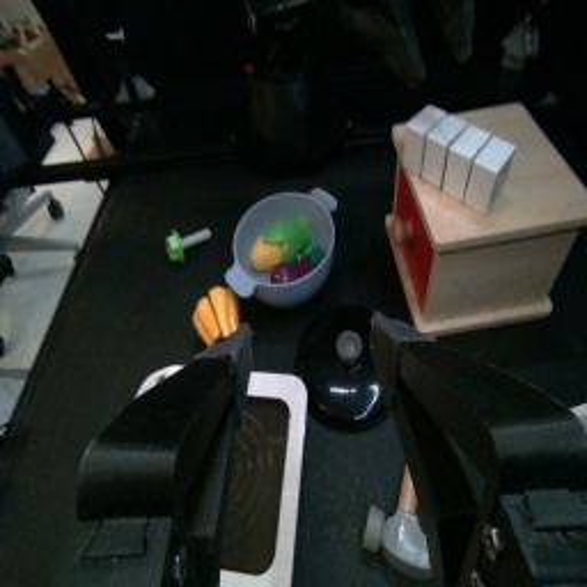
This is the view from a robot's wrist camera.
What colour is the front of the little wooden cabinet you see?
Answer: The front of the cabinet is red.
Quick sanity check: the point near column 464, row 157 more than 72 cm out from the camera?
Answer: No.
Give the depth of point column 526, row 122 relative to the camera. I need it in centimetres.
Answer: 39.9 cm or so.
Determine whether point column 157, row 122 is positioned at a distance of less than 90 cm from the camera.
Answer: Yes.
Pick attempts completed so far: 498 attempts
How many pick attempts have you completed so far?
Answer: I have completed 498 pick attempts so far.
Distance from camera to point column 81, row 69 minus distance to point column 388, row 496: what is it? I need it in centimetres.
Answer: Roughly 45.7 cm farther from the camera.
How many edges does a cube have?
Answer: Twelve edges.
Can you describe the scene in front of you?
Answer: A dark work surface holds a grey two-handled bowl of colourful toy food, a black lid with a knob, and a small wooden cabinet with a red front and white blocks on top. There is also an orange object, a small green and white item, a toy hammer-like tool, and a white-framed panel with a dark centre. My two black gripper fingers reach in from the bottom of the view.
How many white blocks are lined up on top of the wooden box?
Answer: Four white blocks.
